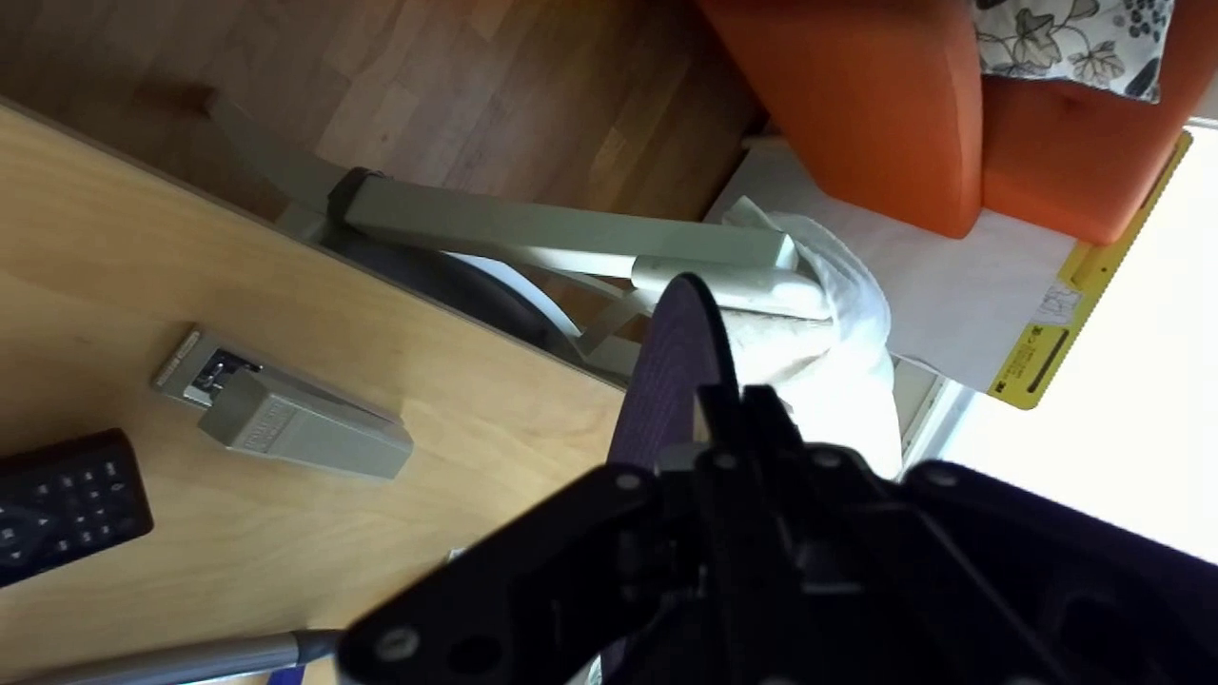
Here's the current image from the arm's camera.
Q: If the gripper were directly over the black remote but should be over the grey stapler, which way should it shift to correct the error, right or left?
A: Right.
Q: Moving leftward in the image from the black remote, is the gripper heading toward or away from the grey stapler?
A: Away from.
